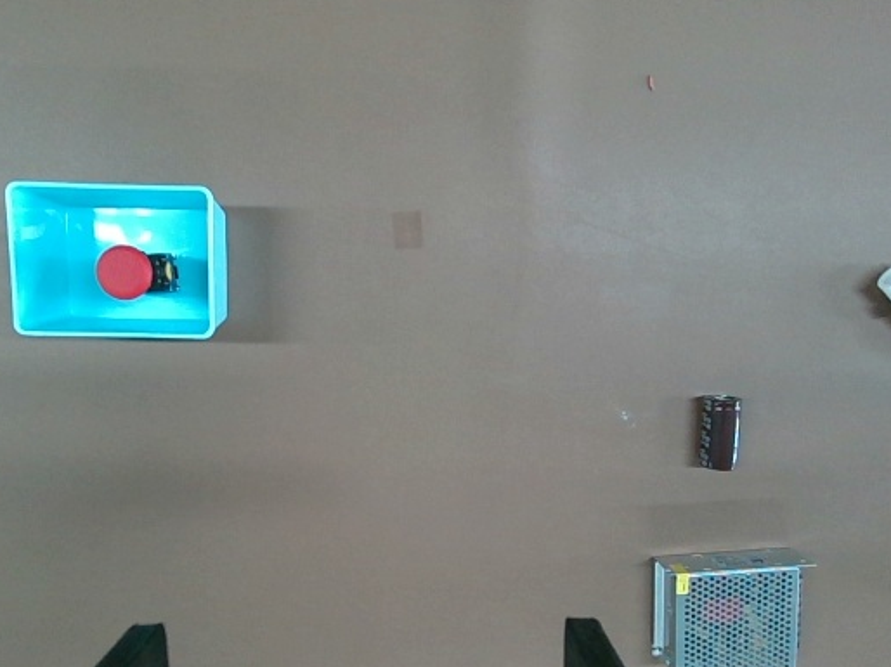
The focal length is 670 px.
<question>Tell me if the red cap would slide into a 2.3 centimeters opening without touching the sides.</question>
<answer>No.</answer>
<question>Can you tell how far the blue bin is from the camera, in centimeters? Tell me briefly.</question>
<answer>The blue bin sits about 53.9 centimeters away.</answer>
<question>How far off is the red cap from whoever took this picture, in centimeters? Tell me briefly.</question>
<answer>47.7 centimeters, roughly.</answer>
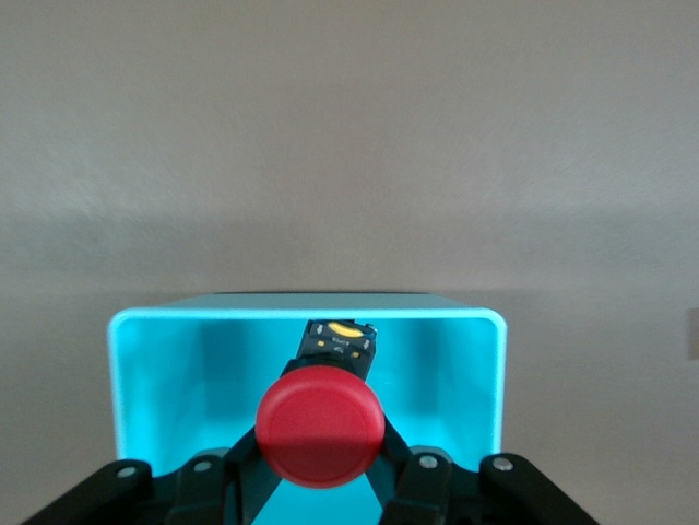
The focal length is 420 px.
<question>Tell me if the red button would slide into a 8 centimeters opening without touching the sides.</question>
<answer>Yes.</answer>
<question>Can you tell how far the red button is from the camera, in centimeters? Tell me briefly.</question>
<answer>The red button sits about 12.1 centimeters away.</answer>
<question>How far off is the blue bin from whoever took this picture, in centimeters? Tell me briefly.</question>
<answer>22.5 centimeters, roughly.</answer>
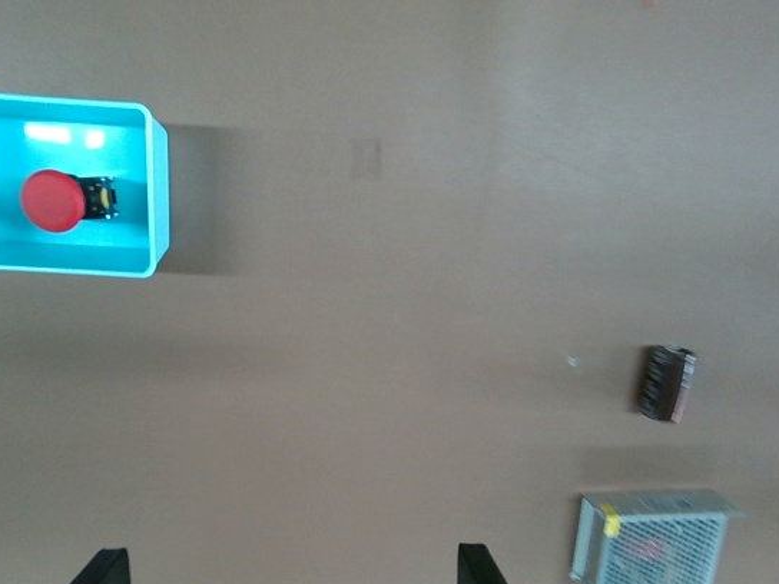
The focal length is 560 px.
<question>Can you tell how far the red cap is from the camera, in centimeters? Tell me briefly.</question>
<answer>The red cap sits about 35.2 centimeters away.</answer>
